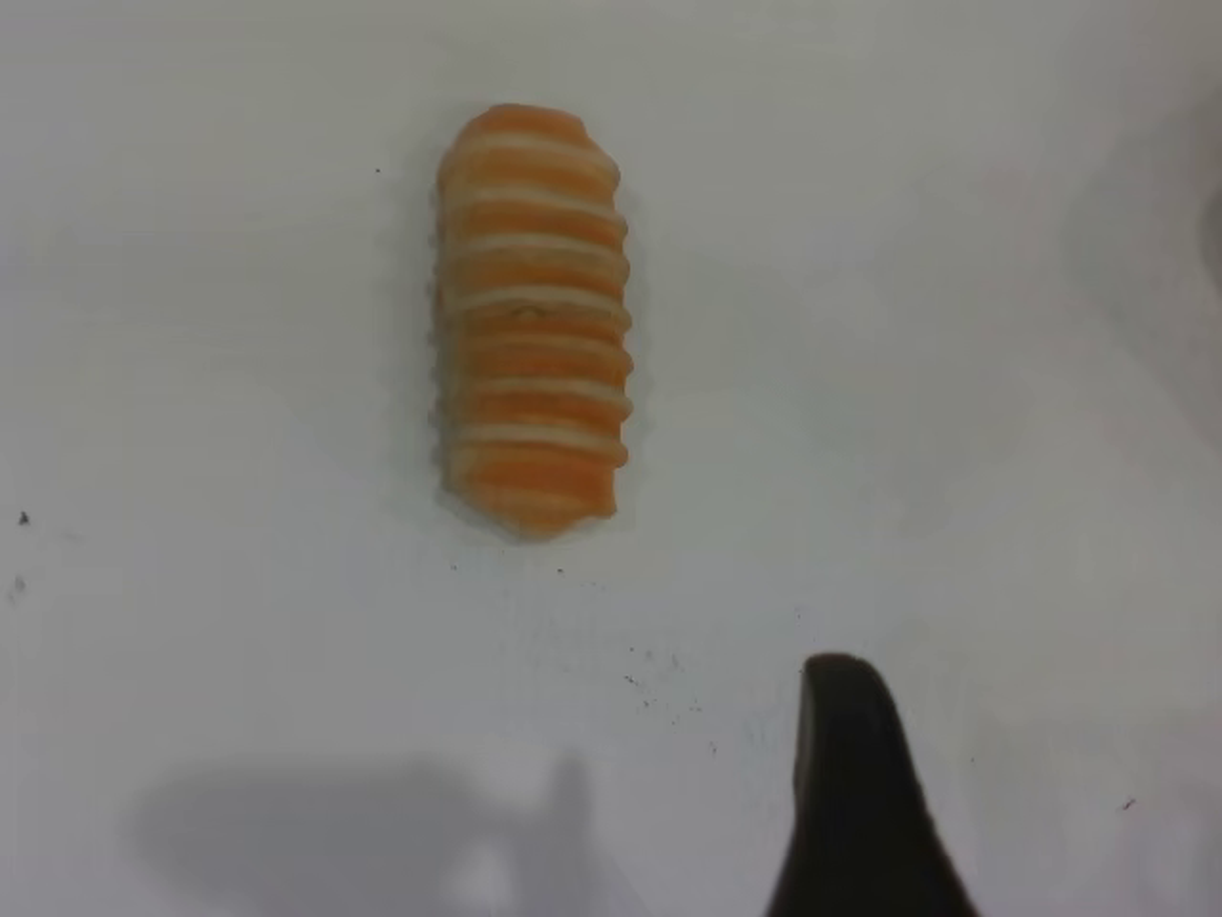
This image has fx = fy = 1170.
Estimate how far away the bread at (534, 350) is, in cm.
40.0
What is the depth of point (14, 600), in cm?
35.3
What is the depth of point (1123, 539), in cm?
43.4
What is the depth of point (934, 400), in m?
0.43
